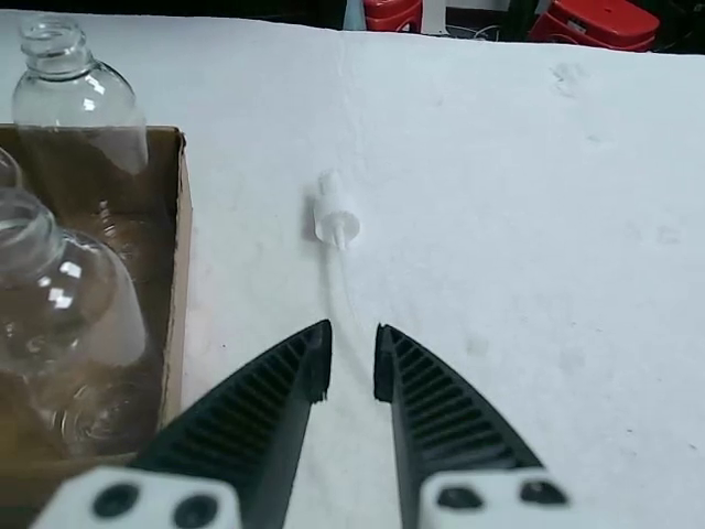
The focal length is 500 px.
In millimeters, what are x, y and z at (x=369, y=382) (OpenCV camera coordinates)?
(4, 56, 235)

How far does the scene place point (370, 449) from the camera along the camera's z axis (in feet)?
0.710

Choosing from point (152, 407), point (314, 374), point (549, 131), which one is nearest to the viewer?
point (314, 374)

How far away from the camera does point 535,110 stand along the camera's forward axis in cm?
39.3

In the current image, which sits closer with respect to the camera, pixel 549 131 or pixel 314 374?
pixel 314 374

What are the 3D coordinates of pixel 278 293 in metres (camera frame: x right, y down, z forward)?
(-0.043, 0.015, 0.257)

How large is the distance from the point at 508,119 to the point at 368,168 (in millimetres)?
130

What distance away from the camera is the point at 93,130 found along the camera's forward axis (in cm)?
19.2

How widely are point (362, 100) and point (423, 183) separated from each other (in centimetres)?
9.3

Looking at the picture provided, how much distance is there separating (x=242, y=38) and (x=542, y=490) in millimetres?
414

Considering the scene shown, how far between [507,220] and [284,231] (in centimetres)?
13.9

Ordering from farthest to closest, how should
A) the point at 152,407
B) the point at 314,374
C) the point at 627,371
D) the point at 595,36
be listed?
the point at 595,36 > the point at 627,371 > the point at 152,407 > the point at 314,374

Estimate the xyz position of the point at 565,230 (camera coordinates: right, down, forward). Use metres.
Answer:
(0.129, -0.022, 0.315)

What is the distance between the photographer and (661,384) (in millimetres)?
255

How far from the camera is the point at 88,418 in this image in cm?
20.3

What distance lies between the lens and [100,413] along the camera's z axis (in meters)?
0.205

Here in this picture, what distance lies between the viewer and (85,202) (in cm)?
25.3

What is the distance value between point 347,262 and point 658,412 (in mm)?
173

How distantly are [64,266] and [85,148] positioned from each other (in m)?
0.095

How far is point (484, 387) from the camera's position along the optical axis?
0.239 metres

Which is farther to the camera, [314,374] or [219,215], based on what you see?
[219,215]

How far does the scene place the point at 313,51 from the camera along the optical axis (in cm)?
40.6
